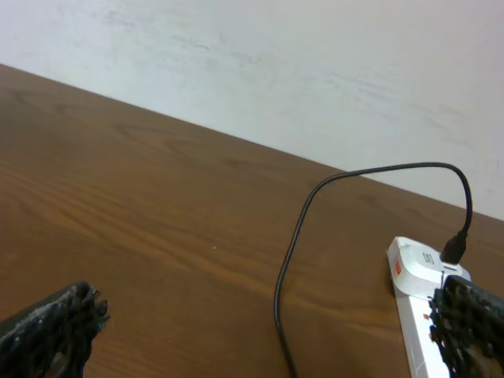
With 15 inches more along my pointing direction, would I still be short of the white adapter at x=418, y=269? no
Is the white adapter at x=418, y=269 left or right of the robot hand? right
